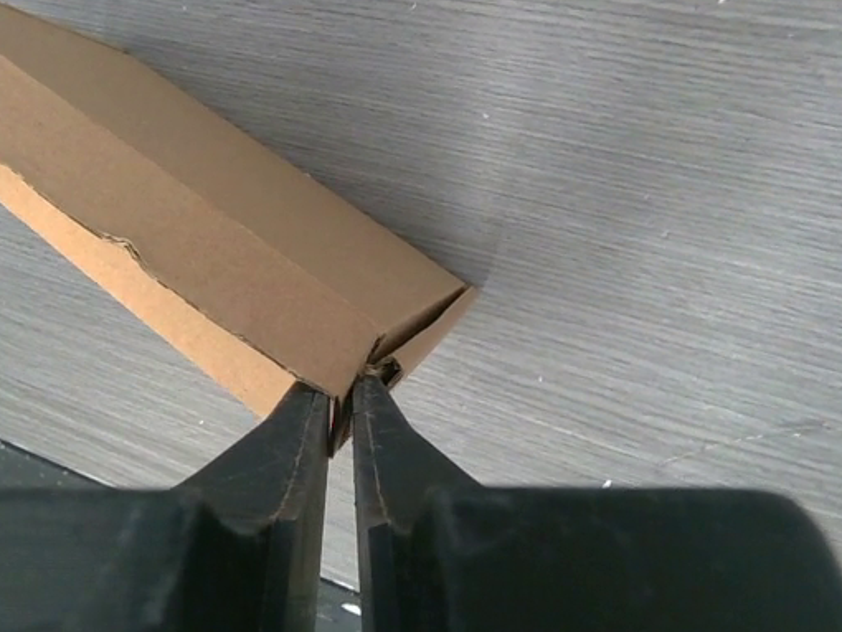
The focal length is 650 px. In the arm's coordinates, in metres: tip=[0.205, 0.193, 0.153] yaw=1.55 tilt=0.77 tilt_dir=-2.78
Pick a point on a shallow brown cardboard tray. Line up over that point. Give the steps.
Shallow brown cardboard tray: pixel (261, 274)
Where the gripper would land: (338, 385)
Gap right in the image ≈ -0.021 m
Gap up in the image ≈ 0.025 m
Image right, in the arm's axes = (cos(yaw), sin(yaw)) = (cos(1.55), sin(1.55)) = (0.021, 1.000)
Image up, in the arm's axes = (-sin(yaw), cos(yaw)) = (-1.000, 0.021)
Move = gap right × image right + gap up × image up = -0.021 × (0.021, 1.000) + 0.025 × (-1.000, 0.021) = (-0.025, -0.020) m
Goal = tip + move = (0.205, 0.193) + (-0.025, -0.020) = (0.180, 0.173) m
Length of the move = √((-0.025)² + (-0.020)²) = 0.032 m
Lined up before the move (within 0.02 m)? 0.032 ≥ 0.02, so no
